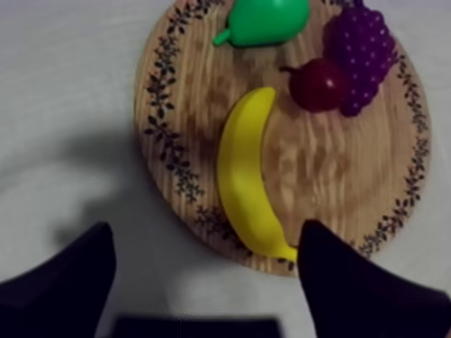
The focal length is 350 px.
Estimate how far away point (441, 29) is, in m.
0.372
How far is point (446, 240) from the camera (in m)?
0.333
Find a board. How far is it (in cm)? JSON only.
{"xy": [346, 165], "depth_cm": 30.9}
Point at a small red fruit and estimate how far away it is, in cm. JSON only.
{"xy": [319, 84], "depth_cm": 27.6}
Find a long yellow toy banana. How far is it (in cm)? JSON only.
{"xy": [249, 212], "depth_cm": 25.2}
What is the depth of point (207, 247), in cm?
27.7
